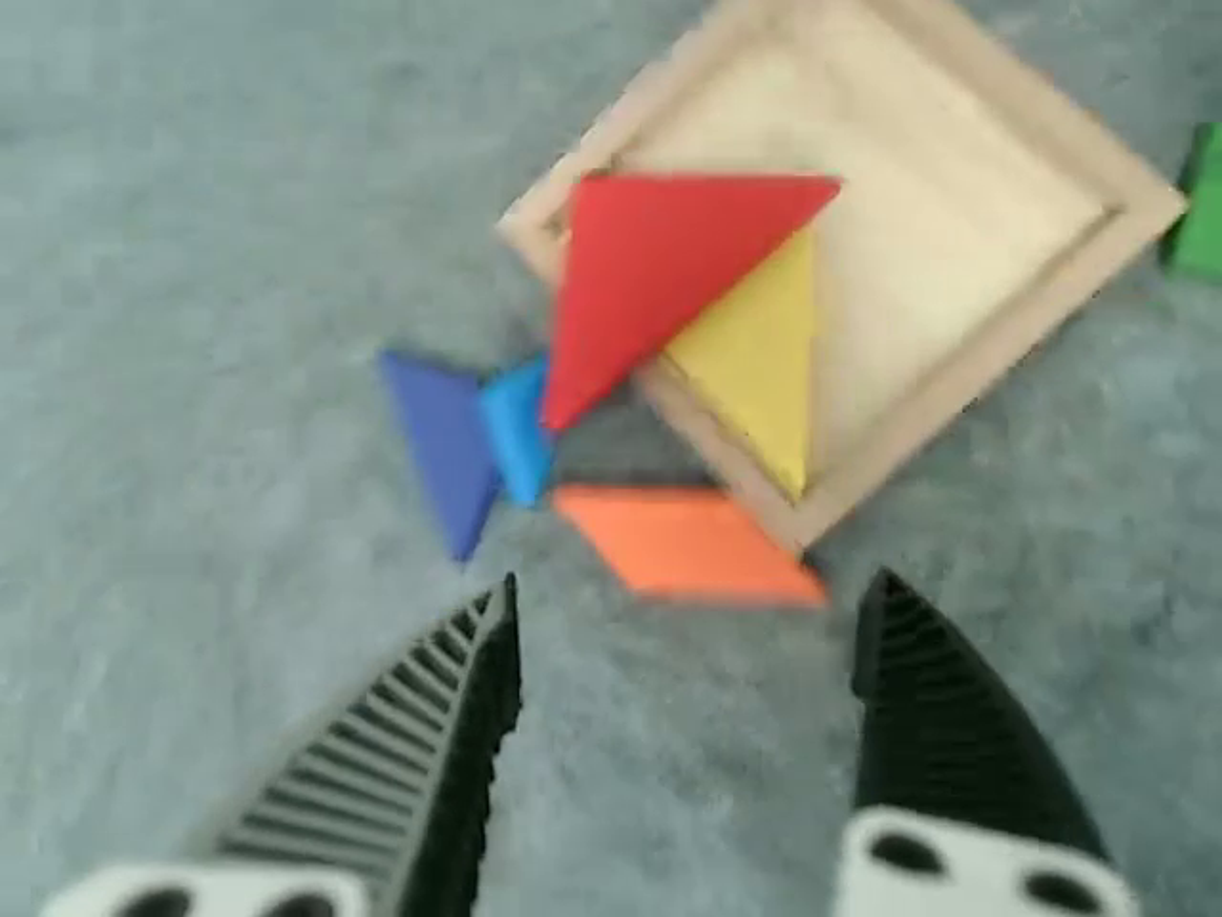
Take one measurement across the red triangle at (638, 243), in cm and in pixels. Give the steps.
Physical size ≈ 4.9 cm
Edge pixels: (583, 179), (698, 312)
Size in pixels = √((698 − 583)² + (312 − 179)²) = 176 px
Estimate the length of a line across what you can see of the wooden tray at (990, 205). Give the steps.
Physical size ≈ 12.6 cm
Edge pixels: (684, 39), (990, 383)
Size in pixels = √((990 − 684)² + (383 − 39)²) = 460 px
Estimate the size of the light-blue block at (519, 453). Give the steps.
Physical size ≈ 3.8 cm
Edge pixels: (513, 369), (523, 504)
Size in pixels = √((523 − 513)² + (504 − 369)²) = 135 px
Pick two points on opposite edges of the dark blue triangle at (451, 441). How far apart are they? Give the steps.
Physical size ≈ 5.0 cm
Edge pixels: (424, 362), (482, 528)
Size in pixels = √((482 − 424)² + (528 − 362)²) = 176 px
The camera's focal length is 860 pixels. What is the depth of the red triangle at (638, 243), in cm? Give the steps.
Depth = focal length × physical size / size in pixels = 860 × 4.9 / 176 = 23.9 cm
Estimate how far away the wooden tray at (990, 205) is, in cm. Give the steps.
Depth = focal length × physical size / size in pixels = 860 × 12.6 / 460 = 23.6 cm
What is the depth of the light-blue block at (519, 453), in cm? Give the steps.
Depth = focal length × physical size / size in pixels = 860 × 3.8 / 135 = 24.2 cm
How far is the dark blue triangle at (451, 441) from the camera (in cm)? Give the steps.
Depth = focal length × physical size / size in pixels = 860 × 5.0 / 176 = 24.4 cm
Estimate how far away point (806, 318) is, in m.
0.223
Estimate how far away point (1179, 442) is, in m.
0.209
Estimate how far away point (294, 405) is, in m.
0.264
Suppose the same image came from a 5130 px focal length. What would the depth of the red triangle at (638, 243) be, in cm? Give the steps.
Depth = focal length × physical size / size in pixels = 5130 × 4.9 / 176 = 142.8 cm
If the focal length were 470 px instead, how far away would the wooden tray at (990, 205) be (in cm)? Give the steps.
Depth = focal length × physical size / size in pixels = 470 × 12.6 / 460 = 12.9 cm
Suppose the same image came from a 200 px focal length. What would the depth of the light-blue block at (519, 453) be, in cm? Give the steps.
Depth = focal length × physical size / size in pixels = 200 × 3.8 / 135 = 5.6 cm
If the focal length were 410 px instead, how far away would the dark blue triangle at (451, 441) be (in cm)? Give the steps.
Depth = focal length × physical size / size in pixels = 410 × 5.0 / 176 = 11.6 cm
